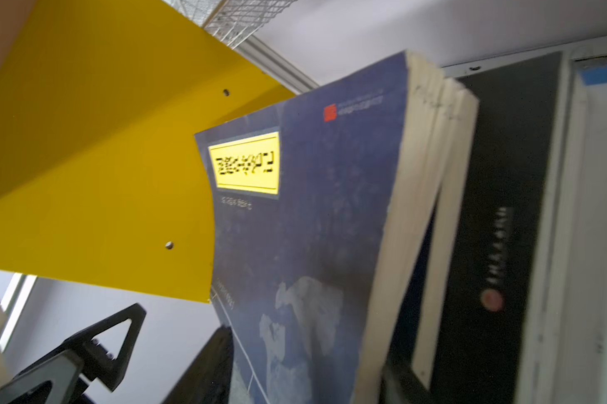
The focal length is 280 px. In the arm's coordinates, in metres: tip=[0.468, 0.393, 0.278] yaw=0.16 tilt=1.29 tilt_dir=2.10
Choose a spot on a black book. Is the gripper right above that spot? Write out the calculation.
Black book: pixel (508, 222)
Going straight down, the gripper lands at: (306, 343)
Gap right in the picture ≈ 0.063 m
Gap up in the picture ≈ 0.029 m
Picture right, in the arm's axes = (cos(yaw), sin(yaw)) = (cos(0.16), sin(0.16)) = (0.987, 0.159)
Picture up, in the arm's axes = (-sin(yaw), cos(yaw)) = (-0.159, 0.987)
Move = gap right * picture right + gap up * picture up = 0.063 * (0.987, 0.159) + 0.029 * (-0.159, 0.987) = (0.058, 0.039) m
New position = tip + move = (0.468, 0.393) + (0.058, 0.039) = (0.526, 0.432) m
Distance to move = sqrt(0.058^2 + 0.039^2) = 0.070 m
Lined up (within 0.02 m)? 0.070 >= 0.02, so no
